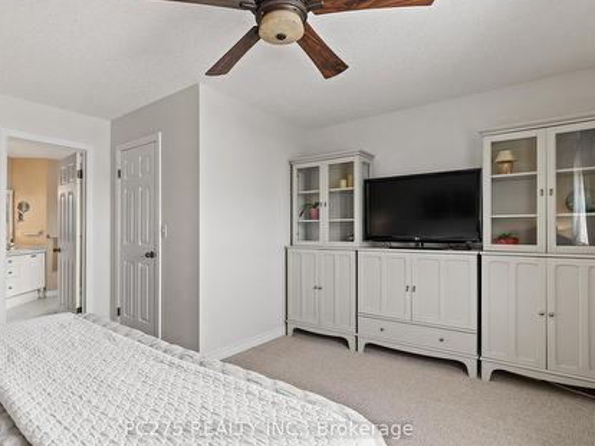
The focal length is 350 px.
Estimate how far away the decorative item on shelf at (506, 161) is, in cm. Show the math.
Edges: (505, 149), (505, 174)
True size: about 19.7 cm
Size in pixels = 174 - 149 = 25 px
Distance = focal length * true size / size in pixels = 350 * 19.7 / 25 = 275.8 cm
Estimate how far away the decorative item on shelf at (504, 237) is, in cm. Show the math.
Edges: (493, 239), (519, 239)
True size: about 20.8 cm
Size in pixels = 519 - 493 = 26 px
Distance = focal length * true size / size in pixels = 350 * 20.8 / 26 = 280.0 cm
